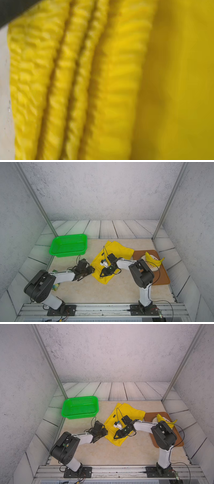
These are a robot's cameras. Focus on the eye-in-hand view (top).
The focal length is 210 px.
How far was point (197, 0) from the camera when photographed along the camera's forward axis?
7.5 centimetres

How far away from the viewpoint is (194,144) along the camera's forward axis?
0.280 ft

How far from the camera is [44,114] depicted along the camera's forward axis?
83mm

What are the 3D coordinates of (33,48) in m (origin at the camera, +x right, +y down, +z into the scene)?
(-0.032, -0.013, 0.084)

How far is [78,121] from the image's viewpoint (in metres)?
0.08

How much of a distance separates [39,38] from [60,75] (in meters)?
0.02

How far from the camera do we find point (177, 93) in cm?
8.3

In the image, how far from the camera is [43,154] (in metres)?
0.08

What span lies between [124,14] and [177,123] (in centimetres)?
4.3

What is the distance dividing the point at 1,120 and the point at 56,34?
0.428 feet

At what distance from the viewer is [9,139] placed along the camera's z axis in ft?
0.55

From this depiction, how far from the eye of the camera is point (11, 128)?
0.16 m

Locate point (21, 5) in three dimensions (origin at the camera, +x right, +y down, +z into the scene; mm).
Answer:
(-34, -28, 76)

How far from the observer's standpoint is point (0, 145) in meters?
0.18

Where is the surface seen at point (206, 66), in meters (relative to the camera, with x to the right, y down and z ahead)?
(0.031, -0.004, 0.077)

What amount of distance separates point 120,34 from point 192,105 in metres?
0.03
